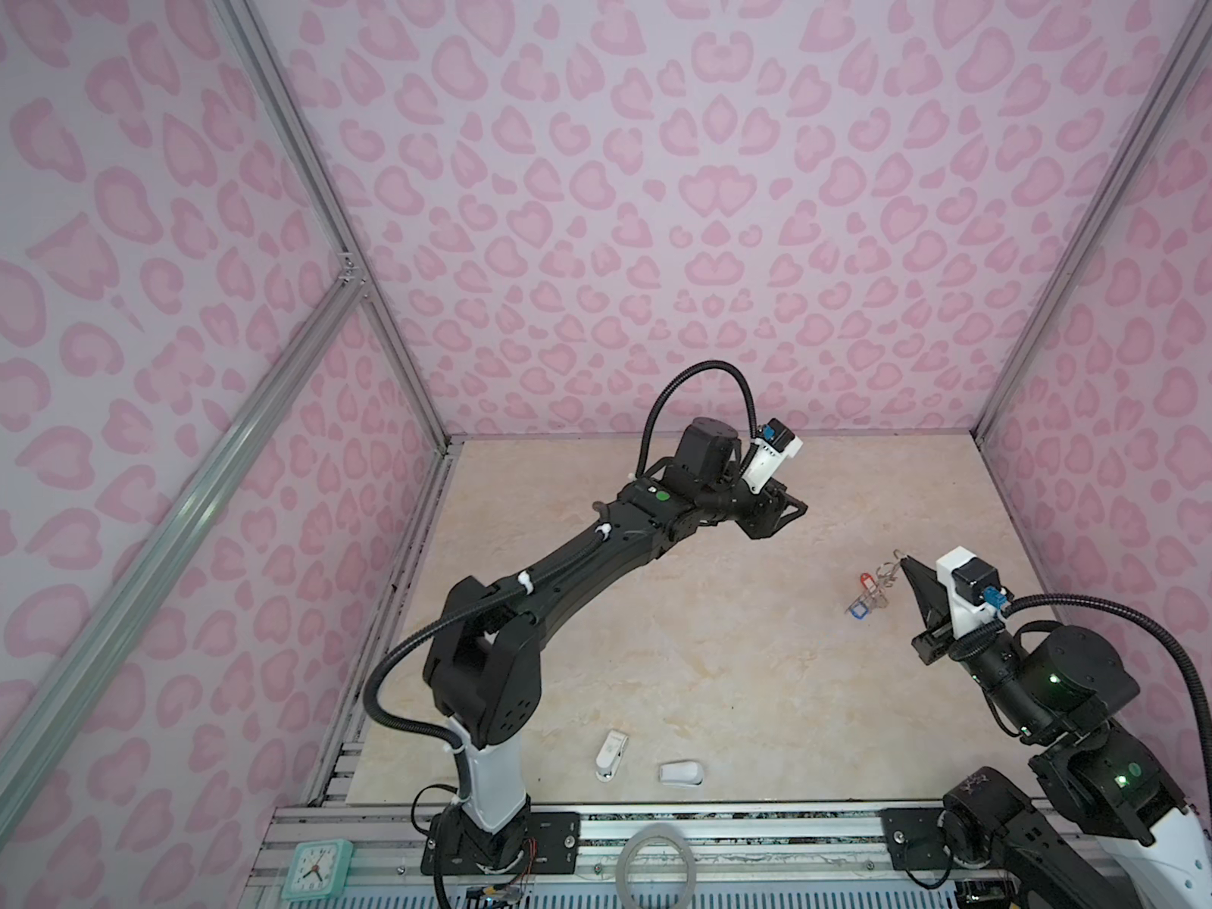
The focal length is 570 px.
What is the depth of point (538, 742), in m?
0.836
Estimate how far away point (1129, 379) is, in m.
0.870
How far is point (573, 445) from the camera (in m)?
1.222
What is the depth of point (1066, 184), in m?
0.867
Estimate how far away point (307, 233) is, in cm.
84.7
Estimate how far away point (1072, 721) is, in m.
0.481
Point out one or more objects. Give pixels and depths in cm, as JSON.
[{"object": "white rounded plastic piece", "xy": [679, 773], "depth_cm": 78.6}, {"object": "aluminium base rail", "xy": [782, 852], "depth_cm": 74.4}, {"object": "small mint green clock", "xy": [330, 858], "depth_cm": 72.0}, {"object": "white clip device", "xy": [609, 757], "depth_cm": 78.5}]
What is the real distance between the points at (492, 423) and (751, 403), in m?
0.738
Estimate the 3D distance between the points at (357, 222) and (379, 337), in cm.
19.8
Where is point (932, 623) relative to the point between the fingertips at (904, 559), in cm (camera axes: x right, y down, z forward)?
1.3, 6.3, -4.3
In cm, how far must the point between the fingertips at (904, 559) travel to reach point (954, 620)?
11.2
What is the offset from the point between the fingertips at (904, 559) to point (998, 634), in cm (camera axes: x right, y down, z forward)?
5.5, 6.1, -9.5
